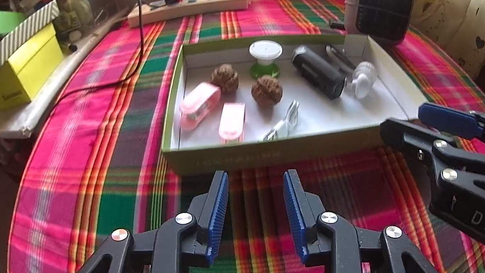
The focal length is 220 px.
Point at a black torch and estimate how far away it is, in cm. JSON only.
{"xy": [318, 72], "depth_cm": 20.7}
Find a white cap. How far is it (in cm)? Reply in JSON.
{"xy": [363, 81], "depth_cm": 19.9}
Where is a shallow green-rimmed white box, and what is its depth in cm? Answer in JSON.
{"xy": [273, 155], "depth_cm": 14.9}
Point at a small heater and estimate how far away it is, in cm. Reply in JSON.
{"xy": [380, 5], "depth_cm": 25.6}
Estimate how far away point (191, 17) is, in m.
0.376
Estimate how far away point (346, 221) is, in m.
0.073
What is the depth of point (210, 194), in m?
0.095
